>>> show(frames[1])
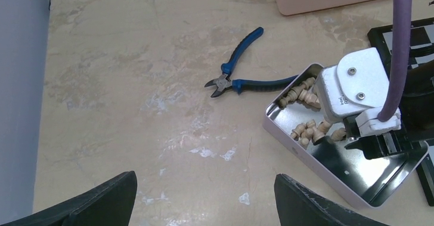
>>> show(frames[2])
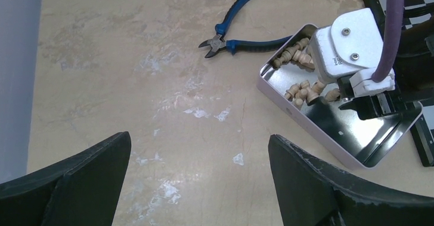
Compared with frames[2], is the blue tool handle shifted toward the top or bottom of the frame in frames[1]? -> bottom
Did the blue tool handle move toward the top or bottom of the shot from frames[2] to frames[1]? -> bottom
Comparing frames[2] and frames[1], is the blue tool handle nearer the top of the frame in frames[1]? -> no
